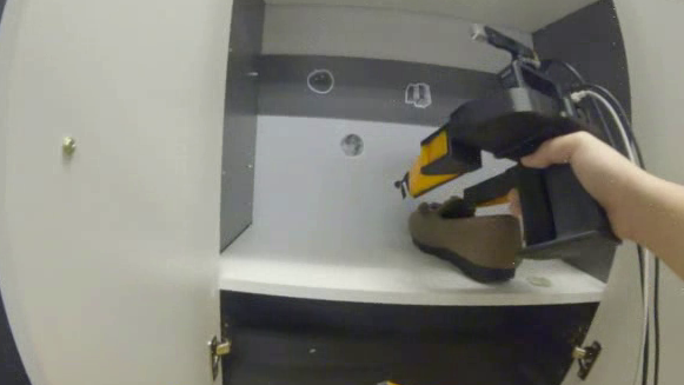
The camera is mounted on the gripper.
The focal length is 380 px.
The point at x=384, y=280 appears at a camera distance of 397 mm.
The distance between the lens and the point at x=316, y=256 is 476 mm.
In camera coordinates, the point at x=24, y=240 has a depth of 107 mm.
The actual distance between the point at x=153, y=84 and the point at x=329, y=93 is close to 406 mm.
The scene depth at the point at x=5, y=269 is 97 mm.
Comparing the point at x=329, y=93 and the point at x=153, y=84, the more distant object is the point at x=329, y=93.
The range from the camera to the point at x=309, y=68 is 582 mm.
